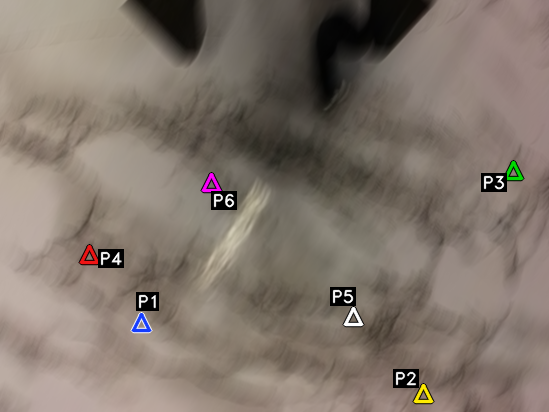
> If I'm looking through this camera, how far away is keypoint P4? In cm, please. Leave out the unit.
11.3
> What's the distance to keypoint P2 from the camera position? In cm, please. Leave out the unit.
11.6
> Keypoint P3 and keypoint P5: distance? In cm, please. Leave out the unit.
8.3
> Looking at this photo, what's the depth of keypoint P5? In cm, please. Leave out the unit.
11.3
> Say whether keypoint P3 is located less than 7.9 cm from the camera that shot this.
No.
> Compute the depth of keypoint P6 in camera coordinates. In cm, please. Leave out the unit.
10.9
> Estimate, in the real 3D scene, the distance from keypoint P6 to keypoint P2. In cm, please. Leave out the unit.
12.1
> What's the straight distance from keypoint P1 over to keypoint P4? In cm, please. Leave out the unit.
3.2
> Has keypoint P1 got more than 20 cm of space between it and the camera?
No.
